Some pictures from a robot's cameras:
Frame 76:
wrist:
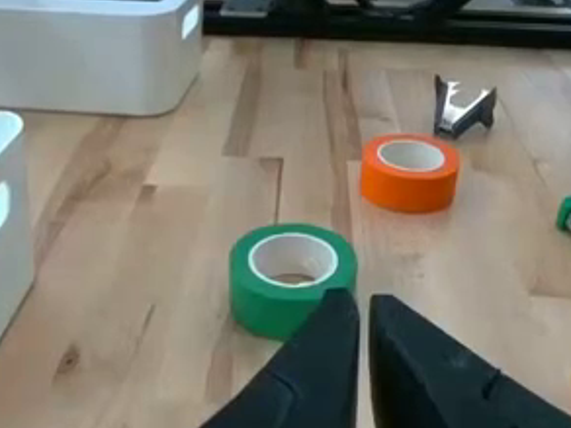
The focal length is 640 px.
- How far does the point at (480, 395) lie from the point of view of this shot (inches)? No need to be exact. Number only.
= 3
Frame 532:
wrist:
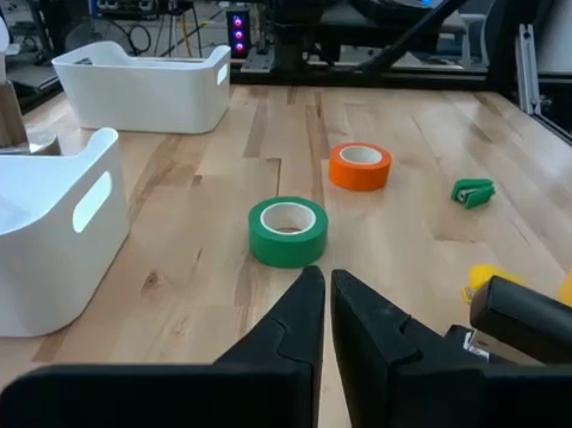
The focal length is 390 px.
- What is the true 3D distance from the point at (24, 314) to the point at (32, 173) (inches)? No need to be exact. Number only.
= 5
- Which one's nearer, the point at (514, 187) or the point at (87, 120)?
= point at (514, 187)
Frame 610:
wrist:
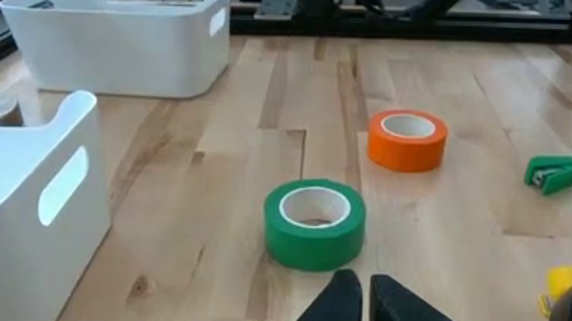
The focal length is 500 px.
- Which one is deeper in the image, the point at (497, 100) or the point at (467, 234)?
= point at (497, 100)
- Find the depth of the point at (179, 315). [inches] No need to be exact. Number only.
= 10
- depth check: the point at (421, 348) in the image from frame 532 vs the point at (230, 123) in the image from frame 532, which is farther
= point at (230, 123) in the image from frame 532
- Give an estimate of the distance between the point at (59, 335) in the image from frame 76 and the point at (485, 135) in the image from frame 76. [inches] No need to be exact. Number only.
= 14
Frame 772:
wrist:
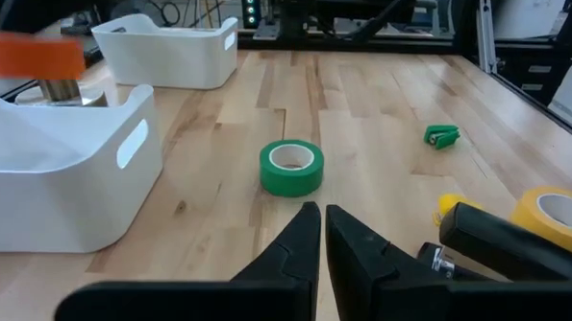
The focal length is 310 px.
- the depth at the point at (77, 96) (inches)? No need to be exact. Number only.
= 16
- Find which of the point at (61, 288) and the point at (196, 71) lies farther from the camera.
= point at (196, 71)
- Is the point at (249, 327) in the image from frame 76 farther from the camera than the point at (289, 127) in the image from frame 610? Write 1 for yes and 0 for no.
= 0
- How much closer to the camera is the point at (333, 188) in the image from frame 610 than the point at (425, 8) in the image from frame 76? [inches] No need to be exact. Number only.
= 15
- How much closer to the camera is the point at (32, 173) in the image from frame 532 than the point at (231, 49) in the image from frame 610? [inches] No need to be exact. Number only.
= 13
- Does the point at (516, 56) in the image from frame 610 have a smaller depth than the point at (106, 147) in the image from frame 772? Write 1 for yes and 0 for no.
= 0
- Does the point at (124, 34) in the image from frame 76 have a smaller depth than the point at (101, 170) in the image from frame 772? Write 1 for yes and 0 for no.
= 0
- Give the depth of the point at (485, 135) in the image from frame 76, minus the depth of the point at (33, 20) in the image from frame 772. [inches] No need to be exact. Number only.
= 10
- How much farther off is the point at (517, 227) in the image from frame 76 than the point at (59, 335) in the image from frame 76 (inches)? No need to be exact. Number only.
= 3
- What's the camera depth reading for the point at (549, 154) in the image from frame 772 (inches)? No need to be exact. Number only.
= 14
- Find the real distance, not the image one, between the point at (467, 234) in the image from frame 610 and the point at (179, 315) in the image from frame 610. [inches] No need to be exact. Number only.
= 7
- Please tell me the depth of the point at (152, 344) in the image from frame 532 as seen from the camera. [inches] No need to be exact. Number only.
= 9
